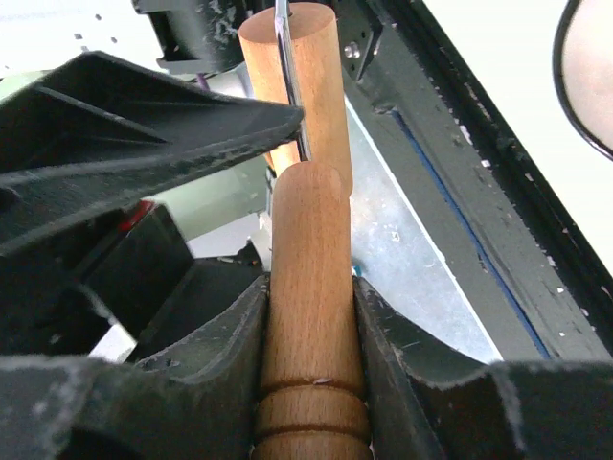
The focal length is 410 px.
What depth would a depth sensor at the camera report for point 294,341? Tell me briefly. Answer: Maybe 10.5 centimeters.
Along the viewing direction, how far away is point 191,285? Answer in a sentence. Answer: Point 191,285 sits about 20.0 centimeters away.
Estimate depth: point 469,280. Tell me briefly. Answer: Around 35.6 centimeters.
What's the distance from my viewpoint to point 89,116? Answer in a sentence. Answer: Its depth is about 12.7 centimeters.
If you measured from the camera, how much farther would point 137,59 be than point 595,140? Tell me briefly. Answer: By about 15.5 centimeters.
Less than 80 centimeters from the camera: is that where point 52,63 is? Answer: Yep
